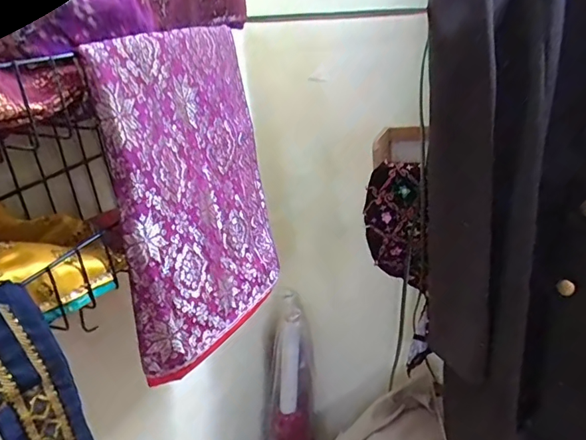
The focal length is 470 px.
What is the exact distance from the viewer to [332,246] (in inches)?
33.21

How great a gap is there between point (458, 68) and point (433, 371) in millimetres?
523

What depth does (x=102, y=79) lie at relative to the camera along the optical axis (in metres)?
0.33

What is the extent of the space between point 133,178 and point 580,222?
52.3 cm

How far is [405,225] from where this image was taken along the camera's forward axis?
2.252 feet

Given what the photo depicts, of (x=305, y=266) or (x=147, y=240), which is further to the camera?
(x=305, y=266)

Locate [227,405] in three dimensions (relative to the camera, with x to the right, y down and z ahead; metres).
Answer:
(-0.115, 0.324, 0.826)

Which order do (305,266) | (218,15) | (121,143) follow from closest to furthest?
(121,143) → (218,15) → (305,266)

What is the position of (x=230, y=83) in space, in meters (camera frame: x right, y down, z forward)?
(-0.064, -0.140, 0.483)

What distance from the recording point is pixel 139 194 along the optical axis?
369mm

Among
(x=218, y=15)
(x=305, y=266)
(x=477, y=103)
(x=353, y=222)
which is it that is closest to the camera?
(x=218, y=15)

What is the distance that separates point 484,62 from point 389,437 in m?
0.59

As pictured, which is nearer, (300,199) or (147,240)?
(147,240)

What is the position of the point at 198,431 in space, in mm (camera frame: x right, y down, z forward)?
(-152, 339, 755)

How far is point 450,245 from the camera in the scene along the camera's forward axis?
25.51 inches

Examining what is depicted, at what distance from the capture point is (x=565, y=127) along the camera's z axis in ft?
1.91

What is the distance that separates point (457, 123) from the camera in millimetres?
665

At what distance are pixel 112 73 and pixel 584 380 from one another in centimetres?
77.6

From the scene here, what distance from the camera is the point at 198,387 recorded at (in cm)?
75.4

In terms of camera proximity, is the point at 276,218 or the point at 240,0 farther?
the point at 276,218

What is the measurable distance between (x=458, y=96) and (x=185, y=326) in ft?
1.54

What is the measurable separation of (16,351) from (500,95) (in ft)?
1.89

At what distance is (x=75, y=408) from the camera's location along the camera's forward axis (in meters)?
0.31
